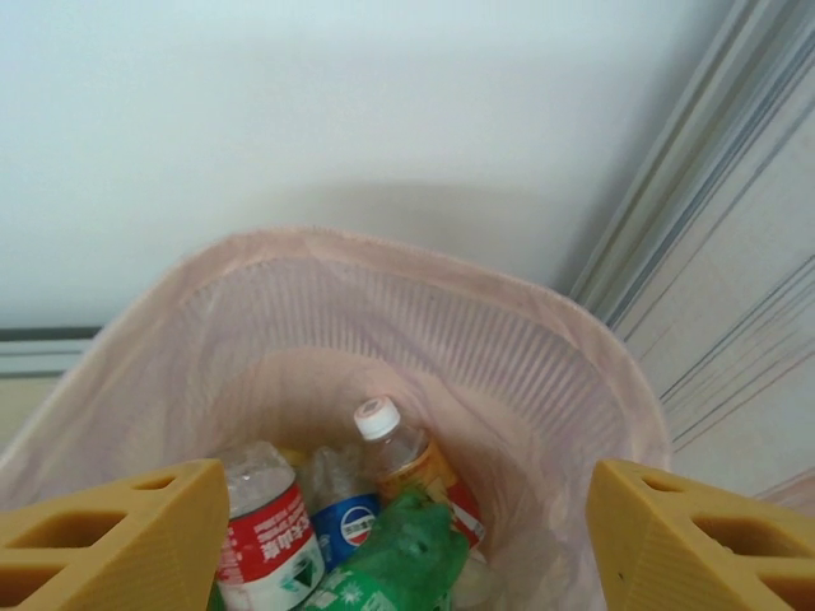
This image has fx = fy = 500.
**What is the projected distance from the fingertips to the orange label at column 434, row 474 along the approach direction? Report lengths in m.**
Depth-wise, along the approach, the orange label at column 434, row 474 lies in front of the fingers by 0.193m.

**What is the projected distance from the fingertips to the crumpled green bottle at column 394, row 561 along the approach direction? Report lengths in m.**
Depth-wise, along the approach, the crumpled green bottle at column 394, row 561 lies in front of the fingers by 0.122m.

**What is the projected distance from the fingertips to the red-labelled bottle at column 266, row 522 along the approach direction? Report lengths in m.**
Depth-wise, along the approach, the red-labelled bottle at column 266, row 522 lies in front of the fingers by 0.130m.

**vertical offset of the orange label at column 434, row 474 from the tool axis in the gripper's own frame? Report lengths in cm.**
The up/down move of the end effector in its own frame that lines it up with the orange label at column 434, row 474 is 19.5cm down.

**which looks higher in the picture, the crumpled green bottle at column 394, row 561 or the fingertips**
The fingertips are higher in the picture.

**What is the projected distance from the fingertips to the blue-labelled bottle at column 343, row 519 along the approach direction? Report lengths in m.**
Depth-wise, along the approach, the blue-labelled bottle at column 343, row 519 lies in front of the fingers by 0.175m.

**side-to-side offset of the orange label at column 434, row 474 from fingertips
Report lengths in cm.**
Compared with the fingertips, the orange label at column 434, row 474 sits off to the side by 1.8cm to the right.

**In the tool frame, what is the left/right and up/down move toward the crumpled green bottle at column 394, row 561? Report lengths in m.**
Aligning the claw with the crumpled green bottle at column 394, row 561 in the gripper frame takes 0.008m to the left and 0.193m down.

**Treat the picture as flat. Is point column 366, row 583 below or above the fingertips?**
Point column 366, row 583 appears below the fingertips in the picture.

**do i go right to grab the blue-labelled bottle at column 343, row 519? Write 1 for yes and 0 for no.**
0

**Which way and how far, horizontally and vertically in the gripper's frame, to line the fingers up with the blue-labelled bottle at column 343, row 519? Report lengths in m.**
To line the gripper up with the blue-labelled bottle at column 343, row 519 in its own frame, it should move 0.046m to the left and 0.221m down.

